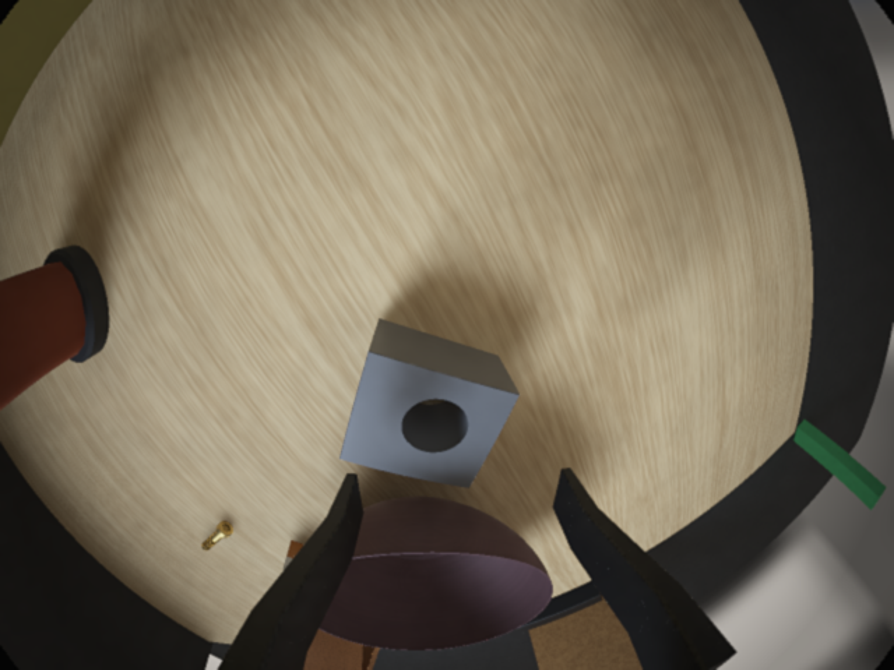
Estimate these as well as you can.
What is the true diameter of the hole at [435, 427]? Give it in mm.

32 mm.

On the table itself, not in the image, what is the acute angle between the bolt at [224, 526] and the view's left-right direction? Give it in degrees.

42 deg.

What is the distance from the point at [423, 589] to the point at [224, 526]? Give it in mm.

191 mm.

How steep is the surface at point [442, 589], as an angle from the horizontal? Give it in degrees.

53 deg.

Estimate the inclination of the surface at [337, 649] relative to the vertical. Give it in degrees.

0 deg.

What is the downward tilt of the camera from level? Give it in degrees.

69 deg.

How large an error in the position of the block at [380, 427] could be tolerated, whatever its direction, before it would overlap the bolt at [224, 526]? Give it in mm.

191 mm.

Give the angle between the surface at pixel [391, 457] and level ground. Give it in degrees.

0 deg.

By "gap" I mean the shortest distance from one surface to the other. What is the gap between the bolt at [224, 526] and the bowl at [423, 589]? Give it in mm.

98 mm.

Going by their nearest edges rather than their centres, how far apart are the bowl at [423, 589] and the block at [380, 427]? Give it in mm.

20 mm.

